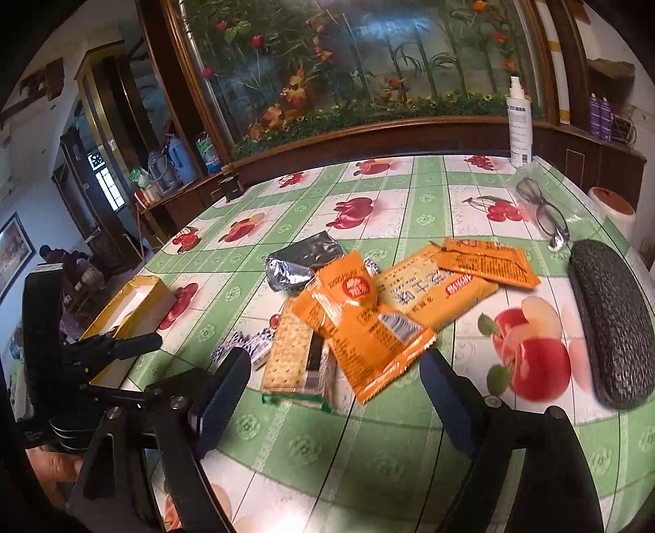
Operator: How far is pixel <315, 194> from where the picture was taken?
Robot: 43.9 centimeters
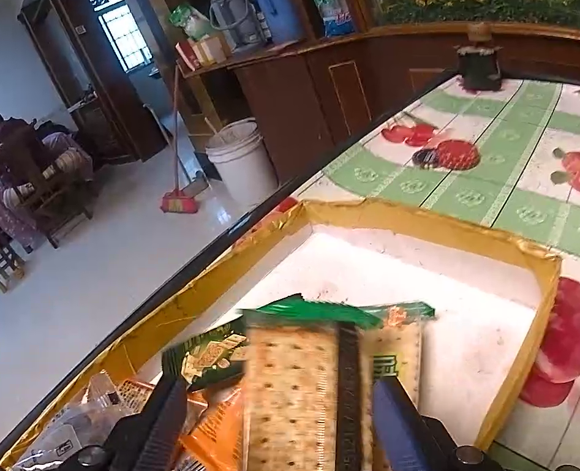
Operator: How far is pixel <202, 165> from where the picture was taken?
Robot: 247.6 centimeters
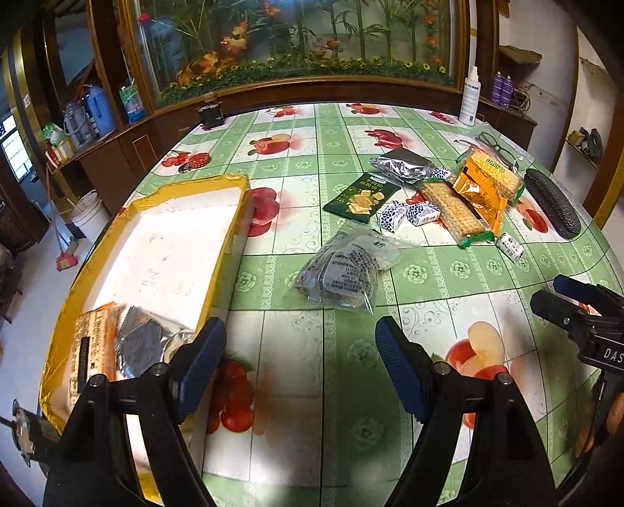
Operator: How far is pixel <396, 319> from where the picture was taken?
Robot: 17.3 centimeters
